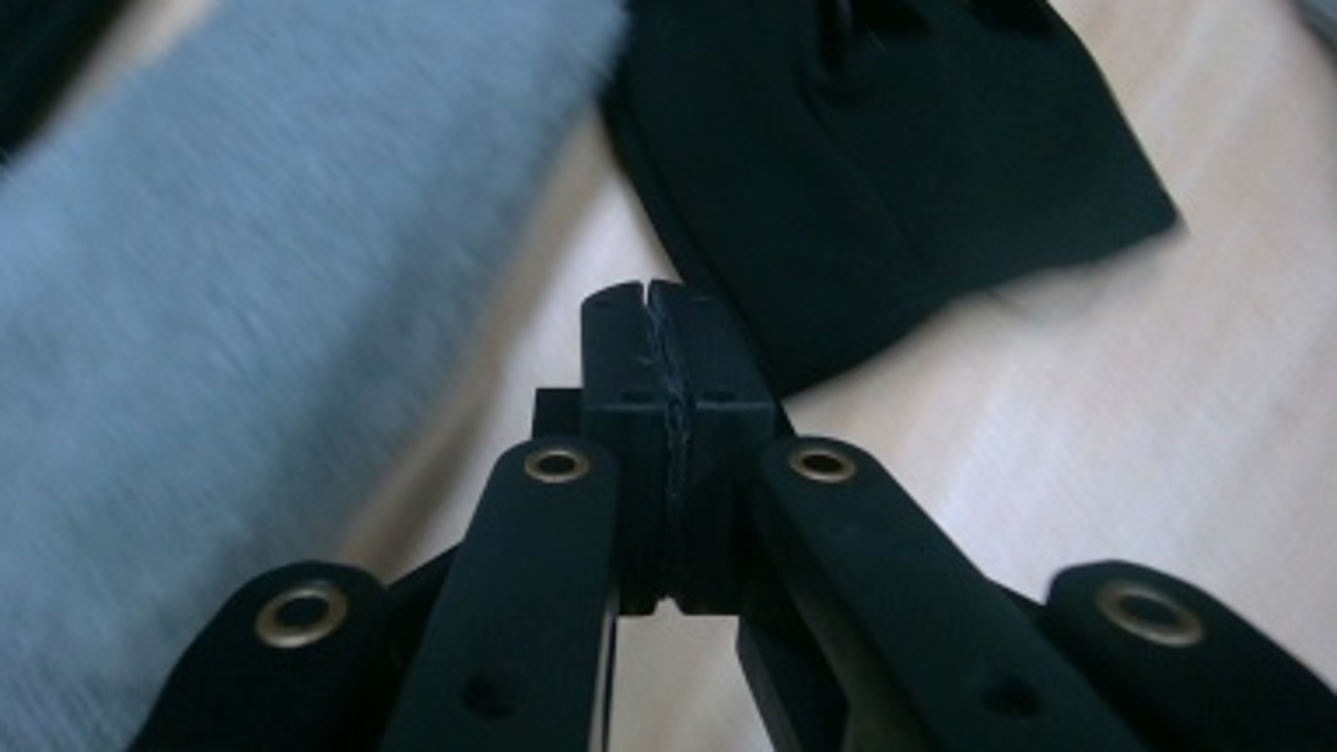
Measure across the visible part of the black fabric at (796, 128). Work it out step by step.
Real span ~ 9.7 cm
Edges: (643, 196), (1056, 14)
Apparent span = sqrt((1056 - 643)**2 + (196 - 14)**2) = 451 px
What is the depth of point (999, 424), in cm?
14.3
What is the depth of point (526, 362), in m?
0.15
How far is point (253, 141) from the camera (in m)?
0.15
